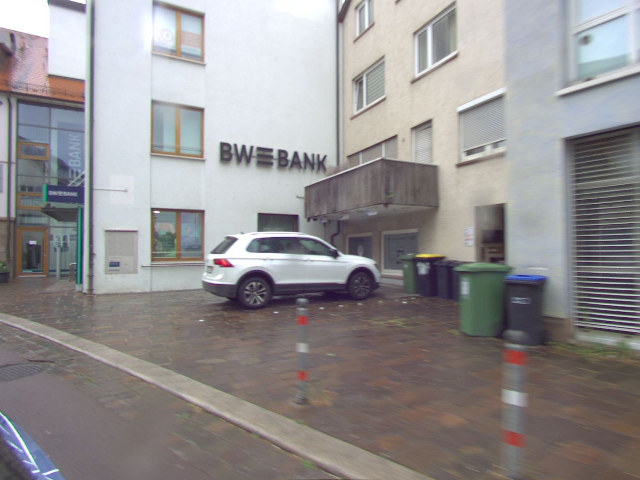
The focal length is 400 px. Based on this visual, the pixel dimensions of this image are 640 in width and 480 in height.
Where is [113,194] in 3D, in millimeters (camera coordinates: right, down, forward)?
(-6120, -1303, 12062)

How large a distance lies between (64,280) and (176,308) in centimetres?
745

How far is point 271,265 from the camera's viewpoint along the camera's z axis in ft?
28.5

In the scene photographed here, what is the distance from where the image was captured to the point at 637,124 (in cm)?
494

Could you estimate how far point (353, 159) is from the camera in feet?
49.0

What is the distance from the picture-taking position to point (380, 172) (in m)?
9.85

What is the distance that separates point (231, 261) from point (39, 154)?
18768 mm

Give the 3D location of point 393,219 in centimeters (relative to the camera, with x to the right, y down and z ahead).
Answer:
(231, -63, 1248)

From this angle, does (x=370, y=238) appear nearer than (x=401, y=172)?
No

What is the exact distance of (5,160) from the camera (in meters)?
18.1

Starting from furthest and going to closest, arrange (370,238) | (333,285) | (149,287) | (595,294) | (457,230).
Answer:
(370,238)
(149,287)
(457,230)
(333,285)
(595,294)

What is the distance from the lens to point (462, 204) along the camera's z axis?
9866 mm

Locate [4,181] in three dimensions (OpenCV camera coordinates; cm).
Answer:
(-1395, -252, 1821)

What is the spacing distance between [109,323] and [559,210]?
38.6 ft

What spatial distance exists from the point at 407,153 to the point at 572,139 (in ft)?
21.3

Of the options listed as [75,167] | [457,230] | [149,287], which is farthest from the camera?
[75,167]

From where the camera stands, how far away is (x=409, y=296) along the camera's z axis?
10332 millimetres

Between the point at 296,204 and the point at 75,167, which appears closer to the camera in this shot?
the point at 296,204

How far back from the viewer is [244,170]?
13753mm

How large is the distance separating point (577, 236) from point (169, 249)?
11.2 meters

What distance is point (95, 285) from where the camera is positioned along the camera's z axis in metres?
11.7

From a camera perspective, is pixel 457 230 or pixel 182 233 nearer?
pixel 457 230

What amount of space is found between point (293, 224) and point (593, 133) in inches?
430
